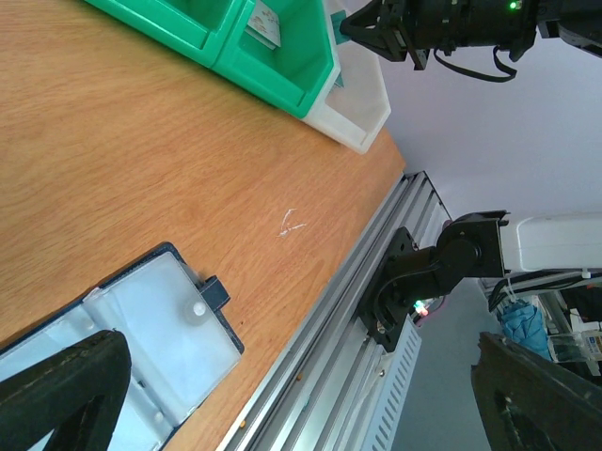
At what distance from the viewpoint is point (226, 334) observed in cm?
26.4

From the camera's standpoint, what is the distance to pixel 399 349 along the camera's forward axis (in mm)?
440

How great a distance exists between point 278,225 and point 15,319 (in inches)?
8.82

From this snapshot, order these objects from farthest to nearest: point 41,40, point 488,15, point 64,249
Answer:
1. point 488,15
2. point 41,40
3. point 64,249

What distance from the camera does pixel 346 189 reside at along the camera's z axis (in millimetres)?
489

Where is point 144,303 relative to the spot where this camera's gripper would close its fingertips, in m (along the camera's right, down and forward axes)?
(-0.099, 0.018, 0.139)

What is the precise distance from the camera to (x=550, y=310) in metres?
1.071

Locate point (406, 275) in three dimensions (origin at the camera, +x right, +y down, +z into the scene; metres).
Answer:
(0.131, 0.064, 0.444)

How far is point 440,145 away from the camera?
2.235 ft

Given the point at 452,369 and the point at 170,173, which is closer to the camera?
the point at 170,173

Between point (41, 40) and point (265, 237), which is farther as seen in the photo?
point (265, 237)

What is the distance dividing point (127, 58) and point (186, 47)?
0.160ft

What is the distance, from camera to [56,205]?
22.6 cm

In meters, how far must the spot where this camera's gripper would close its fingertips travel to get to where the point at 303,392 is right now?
0.252

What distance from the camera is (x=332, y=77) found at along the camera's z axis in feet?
1.311

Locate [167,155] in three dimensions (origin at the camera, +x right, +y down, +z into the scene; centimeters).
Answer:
(-10.6, -5.5, 29.8)

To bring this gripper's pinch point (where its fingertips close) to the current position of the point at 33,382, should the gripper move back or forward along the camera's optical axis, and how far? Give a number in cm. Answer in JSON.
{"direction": "back", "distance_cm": 2.9}

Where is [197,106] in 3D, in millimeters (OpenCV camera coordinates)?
(-93, -107, 339)

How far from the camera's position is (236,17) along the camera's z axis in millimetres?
316

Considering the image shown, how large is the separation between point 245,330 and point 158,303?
83 millimetres

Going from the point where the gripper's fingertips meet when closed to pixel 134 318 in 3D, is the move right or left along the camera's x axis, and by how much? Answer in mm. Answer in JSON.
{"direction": "left", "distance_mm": 102}

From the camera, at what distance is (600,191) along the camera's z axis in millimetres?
609

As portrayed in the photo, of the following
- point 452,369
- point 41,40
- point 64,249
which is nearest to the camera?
point 64,249

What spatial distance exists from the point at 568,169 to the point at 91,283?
711mm

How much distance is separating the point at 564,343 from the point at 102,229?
1.011 metres

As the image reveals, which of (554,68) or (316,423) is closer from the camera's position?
(316,423)

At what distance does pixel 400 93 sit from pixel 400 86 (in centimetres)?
1.1
